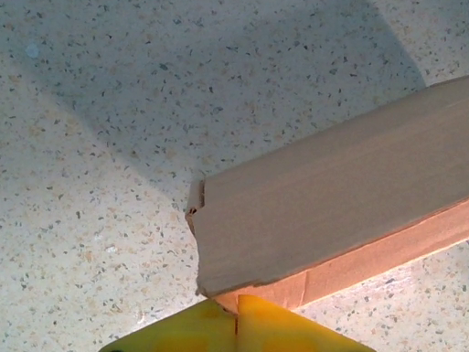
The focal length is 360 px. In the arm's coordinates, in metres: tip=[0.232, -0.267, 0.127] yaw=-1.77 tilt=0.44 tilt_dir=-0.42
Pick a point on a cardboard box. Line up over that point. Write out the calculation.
Cardboard box: at (413, 176)
Spot straight below the gripper: (217, 234)
Gap right in the image ~ 0.046 m
Gap up in the image ~ 0.037 m
Image right, in the arm's axes = (cos(yaw), sin(yaw)) = (cos(-1.77), sin(-1.77)) = (-0.198, -0.980)
Image up, in the arm's axes = (-sin(yaw), cos(yaw)) = (0.980, -0.198)
Move = gap right * image right + gap up * image up = 0.046 * (-0.198, -0.980) + 0.037 * (0.980, -0.198) = (0.027, -0.052) m
Target = tip + move = (0.232, -0.267) + (0.027, -0.052) = (0.259, -0.319) m
Distance to move = sqrt(0.027**2 + (-0.052)**2) = 0.059 m
Lined up already (within 0.02 m)? 0.059 >= 0.02, so no
